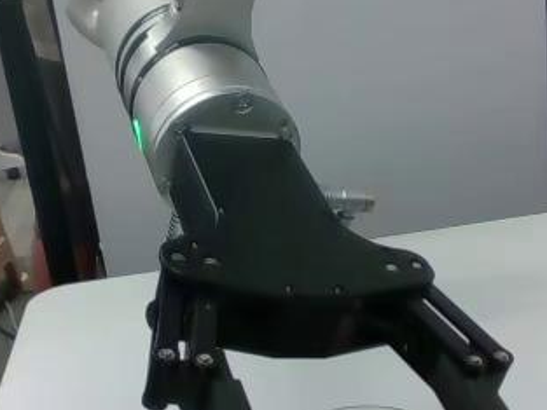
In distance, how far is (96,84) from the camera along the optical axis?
84.7 centimetres

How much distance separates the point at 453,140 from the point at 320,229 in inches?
21.86

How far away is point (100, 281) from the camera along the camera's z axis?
77.6cm

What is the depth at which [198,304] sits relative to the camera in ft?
1.013

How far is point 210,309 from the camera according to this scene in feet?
1.011

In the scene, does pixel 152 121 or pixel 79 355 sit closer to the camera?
pixel 152 121

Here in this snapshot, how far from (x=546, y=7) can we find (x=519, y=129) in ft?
0.329

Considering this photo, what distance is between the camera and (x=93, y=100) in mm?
853

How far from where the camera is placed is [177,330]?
30.1 centimetres

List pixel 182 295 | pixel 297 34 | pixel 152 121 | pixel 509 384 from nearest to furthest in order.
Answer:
pixel 182 295 < pixel 152 121 < pixel 509 384 < pixel 297 34

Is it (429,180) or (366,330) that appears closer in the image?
(366,330)

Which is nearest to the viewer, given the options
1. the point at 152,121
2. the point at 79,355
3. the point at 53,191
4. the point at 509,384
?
the point at 152,121

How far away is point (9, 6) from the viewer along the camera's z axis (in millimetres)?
1214

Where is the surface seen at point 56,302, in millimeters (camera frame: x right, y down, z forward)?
(-155, 70, 751)

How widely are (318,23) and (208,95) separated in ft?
1.478

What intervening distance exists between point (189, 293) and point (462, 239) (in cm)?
47.6

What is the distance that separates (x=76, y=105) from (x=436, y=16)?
295 mm

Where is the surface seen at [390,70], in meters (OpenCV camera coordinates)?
(0.093, -0.107, 0.857)

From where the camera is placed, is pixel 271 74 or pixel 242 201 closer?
pixel 242 201

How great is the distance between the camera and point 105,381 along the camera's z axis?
630 millimetres

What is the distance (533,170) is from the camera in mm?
898

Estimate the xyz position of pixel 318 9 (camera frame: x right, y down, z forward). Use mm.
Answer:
(35, -152, 834)

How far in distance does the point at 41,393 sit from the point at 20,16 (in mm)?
690
